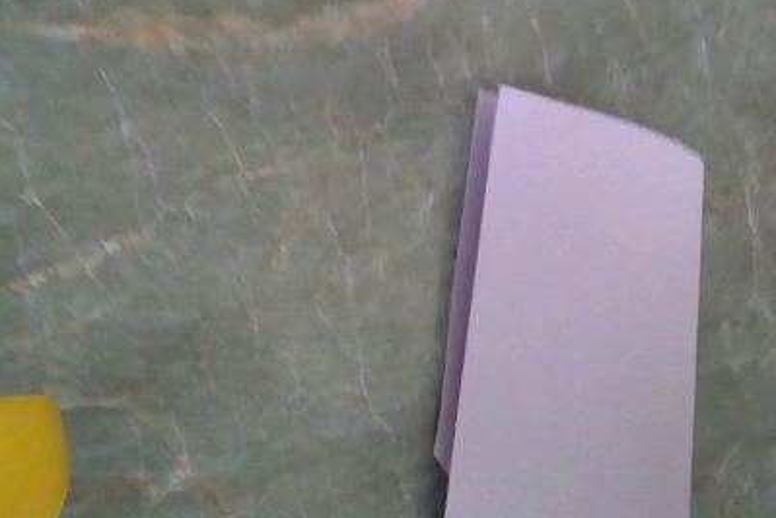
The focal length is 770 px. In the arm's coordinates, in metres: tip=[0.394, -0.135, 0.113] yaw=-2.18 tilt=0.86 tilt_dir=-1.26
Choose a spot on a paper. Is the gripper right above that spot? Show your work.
Paper: at (564, 423)
Spot straight below the gripper: (195, 373)
Error right in the picture ~ 0.110 m
Error up in the picture ~ -0.021 m
Picture right, in the arm's axes = (cos(yaw), sin(yaw)) = (cos(-2.18), sin(-2.18)) = (-0.572, -0.820)
Picture up, in the arm's axes = (-sin(yaw), cos(yaw)) = (0.820, -0.572)
Move = error right * picture right + error up * picture up = 0.110 * (-0.572, -0.820) + (-0.021) * (0.820, -0.572) = (-0.080, -0.078) m
New position = tip + move = (0.394, -0.135) + (-0.080, -0.078) = (0.314, -0.213) m
Distance to move = sqrt((-0.080)**2 + (-0.078)**2) = 0.112 m
Lined up (within 0.02 m)? 0.112 >= 0.02, so no
